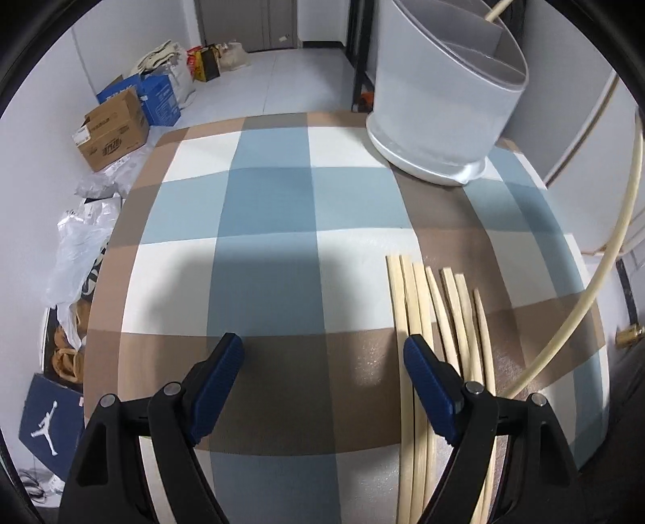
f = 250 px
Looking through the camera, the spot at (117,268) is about 134 mm away.
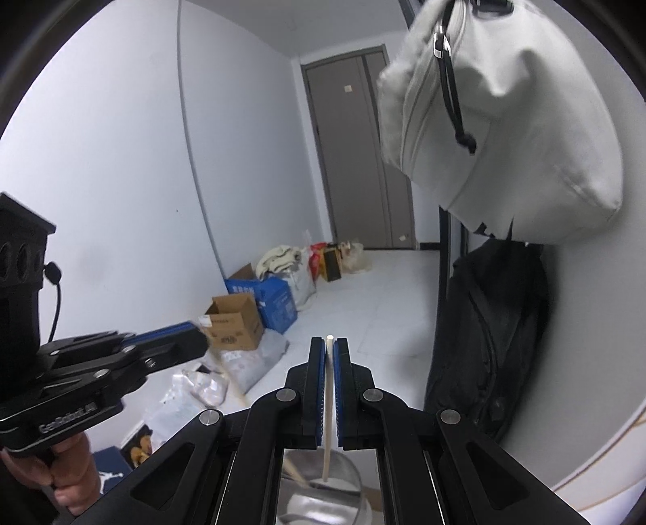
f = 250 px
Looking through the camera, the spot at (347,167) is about 2220 mm away.
